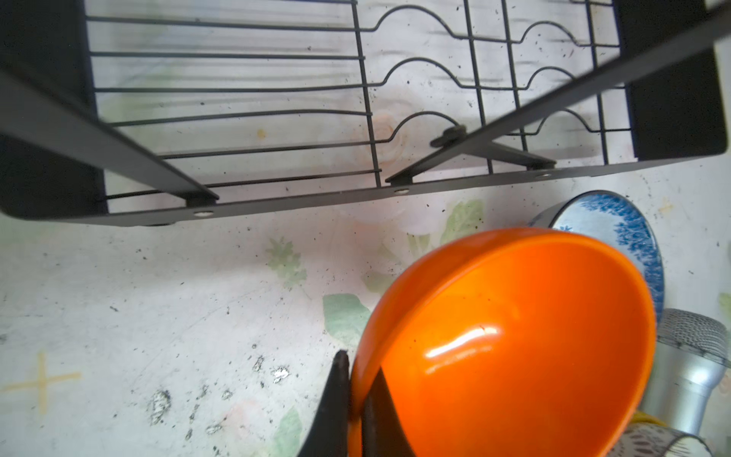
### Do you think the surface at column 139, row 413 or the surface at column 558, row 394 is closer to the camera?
The surface at column 558, row 394.

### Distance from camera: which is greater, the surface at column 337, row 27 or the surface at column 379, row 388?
The surface at column 337, row 27.

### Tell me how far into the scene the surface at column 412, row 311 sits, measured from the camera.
About 7 cm.

